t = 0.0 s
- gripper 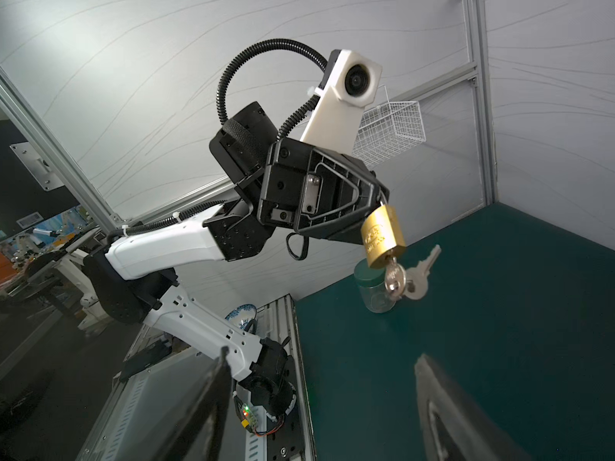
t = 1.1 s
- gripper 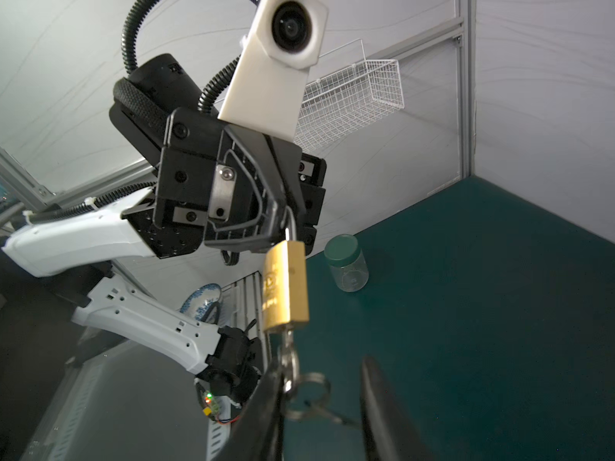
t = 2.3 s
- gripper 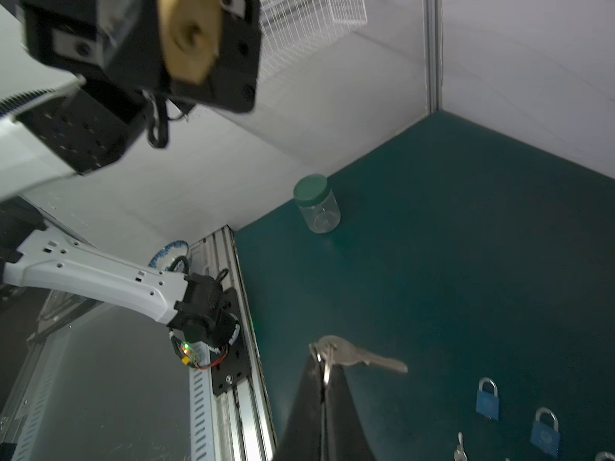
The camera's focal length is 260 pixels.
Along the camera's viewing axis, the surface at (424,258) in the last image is 19 inches out.
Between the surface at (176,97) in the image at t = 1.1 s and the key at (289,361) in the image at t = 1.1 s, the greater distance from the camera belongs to the surface at (176,97) in the image at t = 1.1 s.
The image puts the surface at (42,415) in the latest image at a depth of 23 inches.
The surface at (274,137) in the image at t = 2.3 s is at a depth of 27 inches.
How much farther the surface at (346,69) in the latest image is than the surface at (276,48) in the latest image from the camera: 3 inches.
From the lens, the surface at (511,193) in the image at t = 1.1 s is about 26 inches away.
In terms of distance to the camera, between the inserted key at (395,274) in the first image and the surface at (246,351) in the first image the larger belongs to the surface at (246,351) in the first image.
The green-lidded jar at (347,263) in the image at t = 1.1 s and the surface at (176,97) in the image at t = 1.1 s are 17 inches apart.
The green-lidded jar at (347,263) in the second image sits 22 inches from the camera.
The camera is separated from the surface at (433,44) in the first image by 25 inches.
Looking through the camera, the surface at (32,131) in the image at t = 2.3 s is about 8 inches away.
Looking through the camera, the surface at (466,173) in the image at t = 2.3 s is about 23 inches away.
